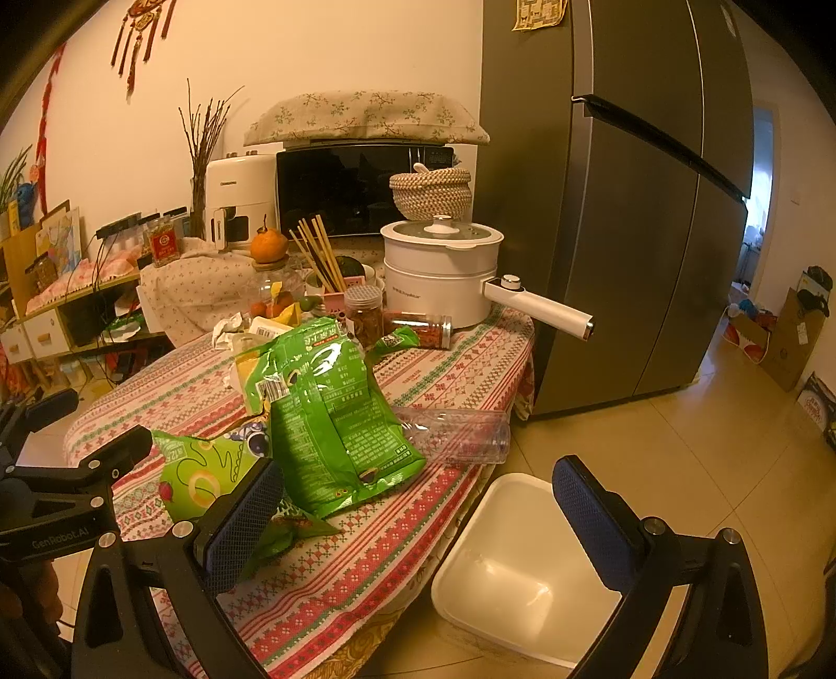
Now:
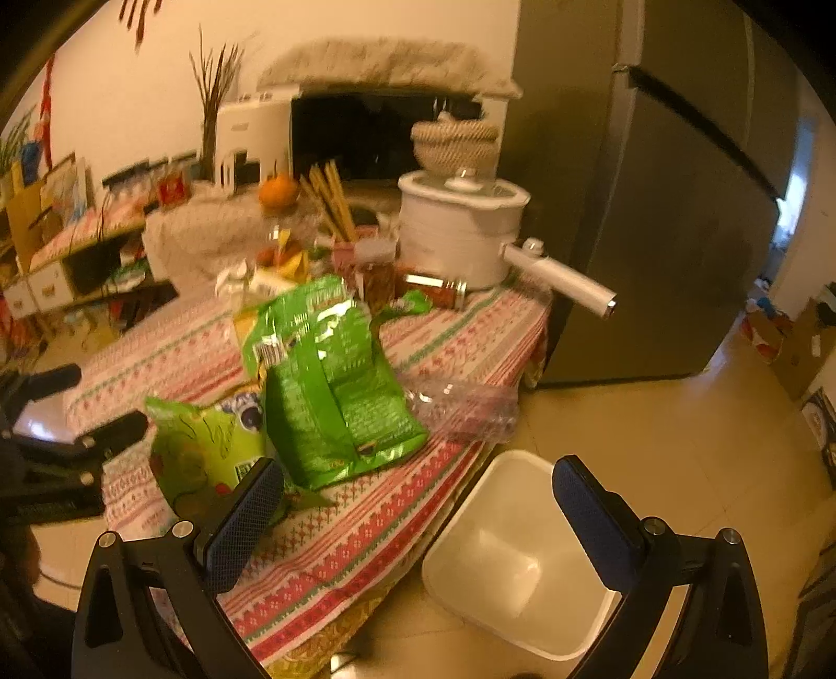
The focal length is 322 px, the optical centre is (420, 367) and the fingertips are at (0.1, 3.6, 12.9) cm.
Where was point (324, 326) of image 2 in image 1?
[322, 361]
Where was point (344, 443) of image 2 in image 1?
[347, 471]
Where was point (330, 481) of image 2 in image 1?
[335, 510]
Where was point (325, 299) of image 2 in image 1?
[322, 337]
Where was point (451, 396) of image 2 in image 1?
[445, 424]
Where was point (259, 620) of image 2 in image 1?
[270, 647]
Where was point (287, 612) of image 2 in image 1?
[298, 637]
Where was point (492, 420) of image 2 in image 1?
[487, 443]
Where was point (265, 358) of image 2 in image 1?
[268, 394]
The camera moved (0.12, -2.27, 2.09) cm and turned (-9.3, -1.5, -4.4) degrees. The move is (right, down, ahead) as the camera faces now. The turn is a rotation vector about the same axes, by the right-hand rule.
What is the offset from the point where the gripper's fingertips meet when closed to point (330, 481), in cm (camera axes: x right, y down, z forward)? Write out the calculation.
In image 1: (335, 510)
Lens distortion: too large to triangulate
Depth by eye: about 27.7 cm
Right of the camera: about -8.3 cm
Down from the camera: about 10.6 cm
Offset = (right, down, depth) - fingertips = (-8.3, 10.6, 27.7) - (0.1, 3.6, 12.9) = (-8.4, 7.0, 14.8) cm
Would the fingertips close on that exact spot? no
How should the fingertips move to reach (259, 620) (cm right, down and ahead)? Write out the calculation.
In image 1: (270, 647)
Lens distortion: large, but it has little effect on this depth
Corrected for the turn = (270, 647) rotated by (9.3, 1.5, 4.4) degrees = (279, 554)
Parallax in y = 554 - 620 = -66 px
Pixels from centre = 554 - 367 = 187 px
Depth = (focal length * move down - pixels from centre * move ahead) / parallax = (322 * (-2.27) - 187 * 2.09) / (-66) = (-730.94 - 390.83) / (-66) = -1121.77 / (-66) = 17.0 cm
Right of the camera: about -12.6 cm
Down from the camera: about 19.8 cm
Offset = (right, down, depth) - fingertips = (-12.6, 19.8, 17.0) - (0.1, 3.6, 12.9) = (-12.7, 16.2, 4.1) cm
Would the fingertips close on that exact spot? no
